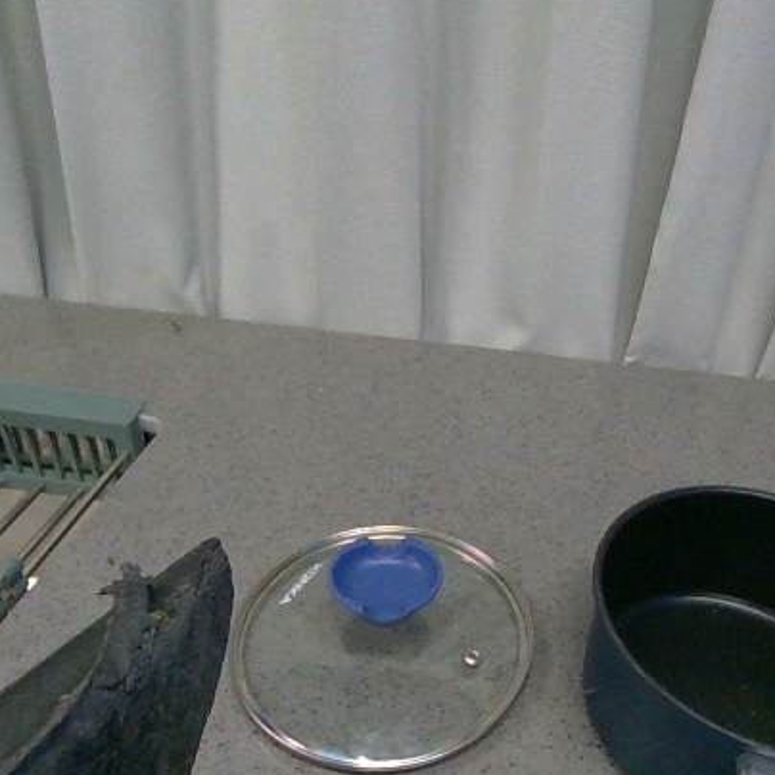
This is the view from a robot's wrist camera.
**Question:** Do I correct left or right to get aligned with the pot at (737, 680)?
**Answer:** Right, as far as I can tell.

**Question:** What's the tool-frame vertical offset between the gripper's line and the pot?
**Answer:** That's 26.6 centimetres down, gripper frame.

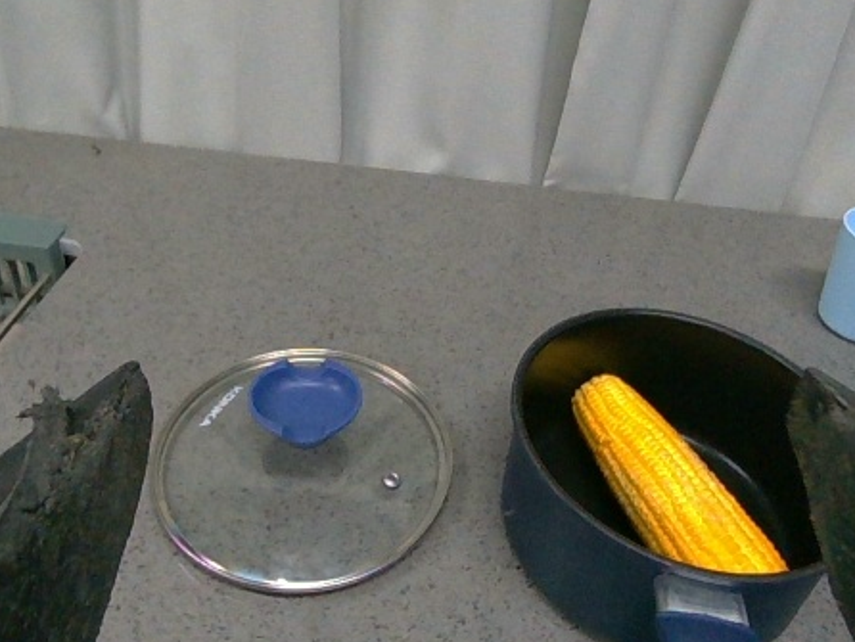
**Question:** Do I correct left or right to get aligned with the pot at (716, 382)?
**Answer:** Right, as far as I can tell.

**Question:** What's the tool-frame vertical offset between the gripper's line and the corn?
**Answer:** That's 21.6 centimetres down, gripper frame.

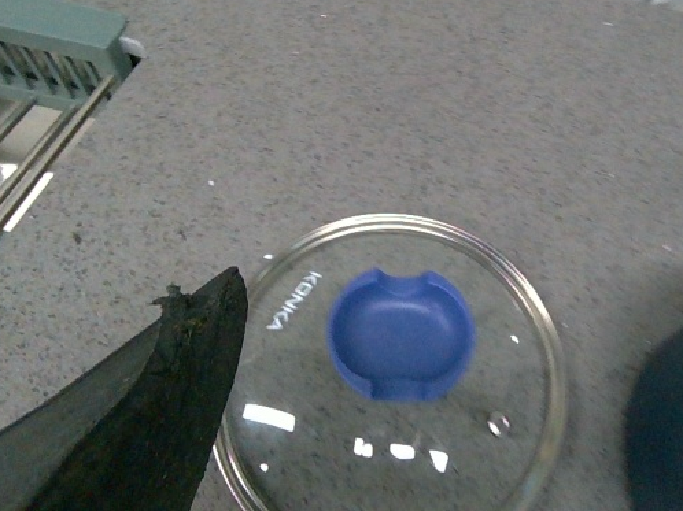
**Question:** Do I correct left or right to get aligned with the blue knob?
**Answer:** Left, as far as I can tell.

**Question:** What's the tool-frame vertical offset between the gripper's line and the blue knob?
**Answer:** That's 10.1 centimetres down, gripper frame.

